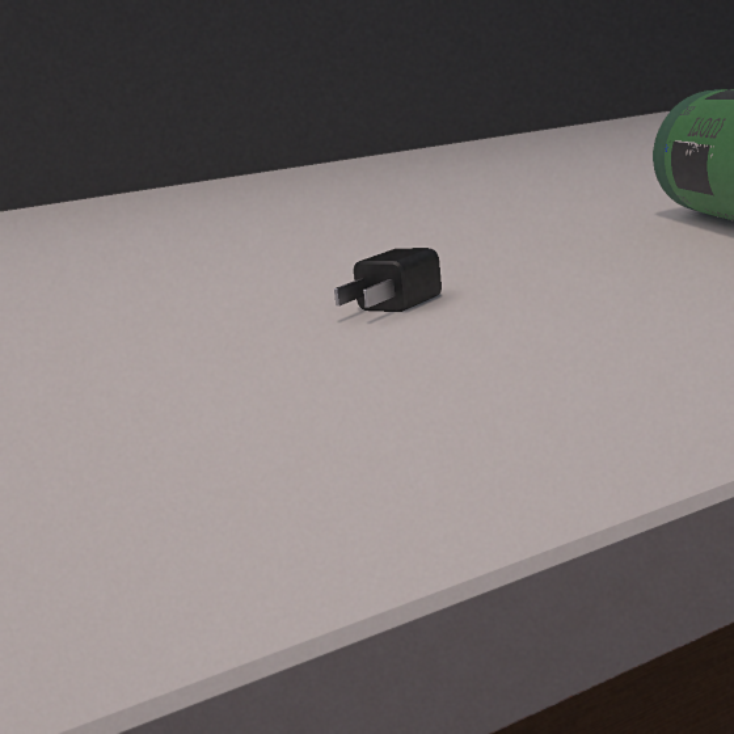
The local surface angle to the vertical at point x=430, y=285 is 1 deg.
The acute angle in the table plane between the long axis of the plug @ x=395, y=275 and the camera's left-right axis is 55 deg.
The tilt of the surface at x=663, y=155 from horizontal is 85 deg.
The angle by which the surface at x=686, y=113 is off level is 44 deg.
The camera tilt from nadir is 74 deg.
